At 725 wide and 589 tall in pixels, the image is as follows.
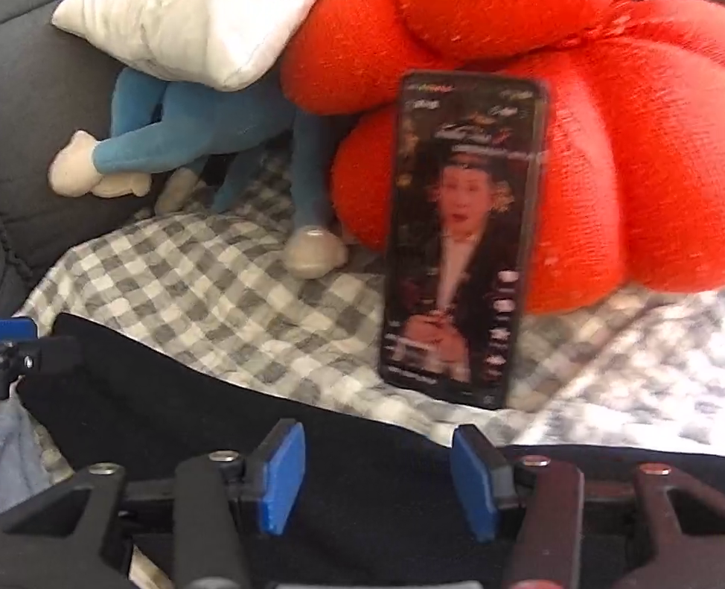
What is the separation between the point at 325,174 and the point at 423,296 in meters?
0.227

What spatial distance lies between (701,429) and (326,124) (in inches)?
15.45

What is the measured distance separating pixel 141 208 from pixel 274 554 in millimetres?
433

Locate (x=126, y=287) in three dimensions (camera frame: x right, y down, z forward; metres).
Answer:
(-0.194, -0.006, 0.428)

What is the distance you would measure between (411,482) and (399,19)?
243mm

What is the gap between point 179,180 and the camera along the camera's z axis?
0.535m

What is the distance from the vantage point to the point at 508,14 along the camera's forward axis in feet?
0.802

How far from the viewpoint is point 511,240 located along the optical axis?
0.243 m

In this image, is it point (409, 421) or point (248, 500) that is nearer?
point (248, 500)

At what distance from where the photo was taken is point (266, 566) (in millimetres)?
222

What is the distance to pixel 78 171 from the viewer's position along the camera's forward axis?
443 mm

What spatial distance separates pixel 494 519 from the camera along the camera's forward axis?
3.52 inches

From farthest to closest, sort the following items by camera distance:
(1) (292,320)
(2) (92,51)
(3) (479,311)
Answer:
(2) (92,51), (1) (292,320), (3) (479,311)

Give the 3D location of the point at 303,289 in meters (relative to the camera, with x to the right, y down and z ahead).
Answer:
(-0.040, -0.004, 0.370)

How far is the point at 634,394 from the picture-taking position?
9.84 inches

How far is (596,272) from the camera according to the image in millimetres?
251

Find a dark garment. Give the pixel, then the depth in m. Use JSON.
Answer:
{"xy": [371, 476], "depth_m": 0.246}

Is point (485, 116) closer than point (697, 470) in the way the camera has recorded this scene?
No
